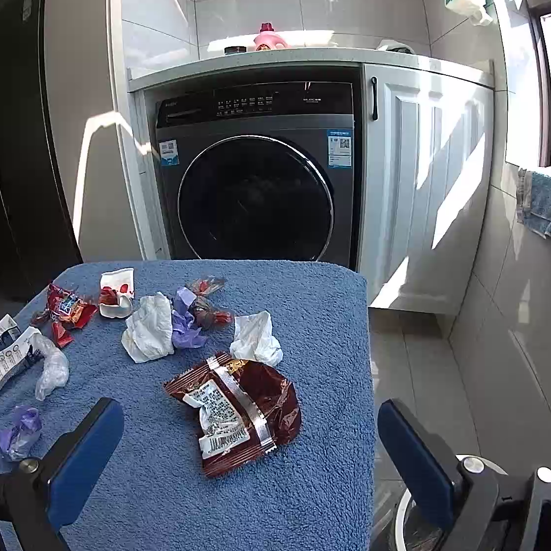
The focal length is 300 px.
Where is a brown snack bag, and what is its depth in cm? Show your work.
Position in the image: (249, 410)
Edge pixels: (200, 423), (289, 381)
Size in pixels = sqrt((289 - 200)^2 + (423 - 381)^2) = 98 px
Real size: about 8.3 cm
Distance from the camera = focal length * real size / size in pixels = 300 * 8.3 / 98 = 25.4 cm
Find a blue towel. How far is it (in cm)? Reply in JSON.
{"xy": [274, 535], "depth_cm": 17.5}
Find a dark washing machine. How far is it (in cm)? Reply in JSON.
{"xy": [257, 164], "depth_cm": 76.5}
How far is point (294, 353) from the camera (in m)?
0.331
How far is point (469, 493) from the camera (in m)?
0.051
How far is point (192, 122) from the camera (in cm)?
74.9
